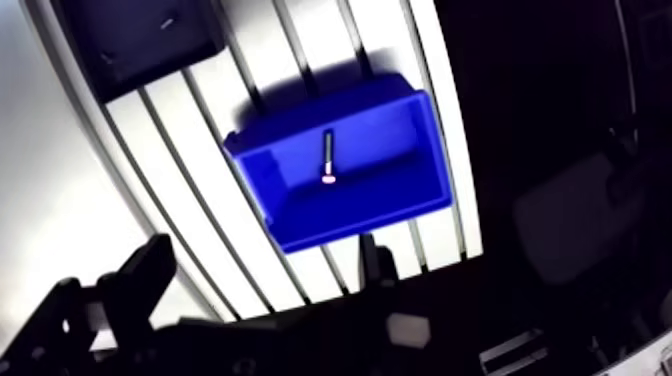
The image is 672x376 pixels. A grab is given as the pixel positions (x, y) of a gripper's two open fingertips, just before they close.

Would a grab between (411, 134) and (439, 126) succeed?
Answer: Yes

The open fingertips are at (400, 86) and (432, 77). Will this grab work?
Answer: No

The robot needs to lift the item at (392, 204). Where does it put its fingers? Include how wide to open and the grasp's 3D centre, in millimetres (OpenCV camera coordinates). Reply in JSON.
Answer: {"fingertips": [[334, 78], [341, 134]], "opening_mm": 47, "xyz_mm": [5, -71, 292]}

